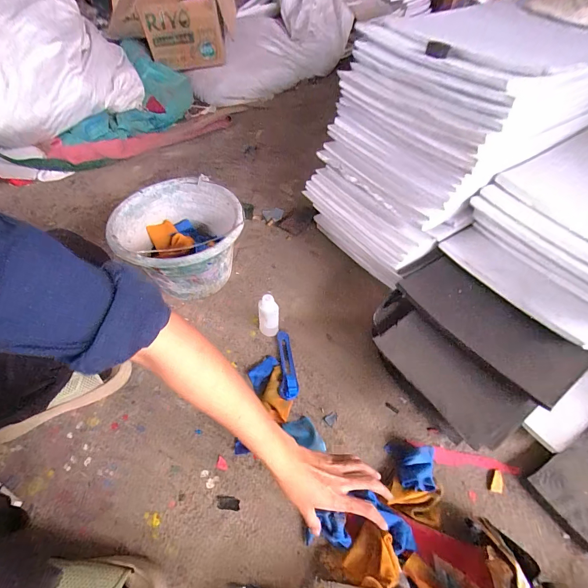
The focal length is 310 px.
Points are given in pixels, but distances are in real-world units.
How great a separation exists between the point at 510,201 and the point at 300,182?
557 millimetres

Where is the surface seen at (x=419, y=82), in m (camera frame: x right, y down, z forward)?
(0.180, -0.308, 0.502)

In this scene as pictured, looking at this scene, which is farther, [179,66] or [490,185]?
[179,66]

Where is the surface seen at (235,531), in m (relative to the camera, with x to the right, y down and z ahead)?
(-0.084, 0.335, 0.408)

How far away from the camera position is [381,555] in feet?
1.237

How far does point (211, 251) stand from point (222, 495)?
0.383m

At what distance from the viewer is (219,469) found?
454mm

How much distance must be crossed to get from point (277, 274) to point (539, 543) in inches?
23.38

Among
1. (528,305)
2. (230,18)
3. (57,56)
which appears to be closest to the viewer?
(528,305)

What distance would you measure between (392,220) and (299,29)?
1.124m

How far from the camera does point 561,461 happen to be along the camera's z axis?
47.4 cm

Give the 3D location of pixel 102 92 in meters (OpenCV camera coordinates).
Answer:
(-0.608, -0.627, 0.979)

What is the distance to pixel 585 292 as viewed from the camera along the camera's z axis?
479 mm

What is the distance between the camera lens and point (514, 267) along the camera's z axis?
55.1 centimetres

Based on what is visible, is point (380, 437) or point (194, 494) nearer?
point (194, 494)

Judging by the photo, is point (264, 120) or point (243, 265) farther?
point (264, 120)

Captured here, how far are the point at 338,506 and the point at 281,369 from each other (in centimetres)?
23.8

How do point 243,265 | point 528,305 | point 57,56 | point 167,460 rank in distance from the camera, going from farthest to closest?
1. point 57,56
2. point 243,265
3. point 528,305
4. point 167,460

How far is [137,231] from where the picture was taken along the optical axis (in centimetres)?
63.2

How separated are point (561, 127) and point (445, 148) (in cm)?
21.2

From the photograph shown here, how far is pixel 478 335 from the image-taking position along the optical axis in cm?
51.4

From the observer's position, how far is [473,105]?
0.449 meters

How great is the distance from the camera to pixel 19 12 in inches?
30.66
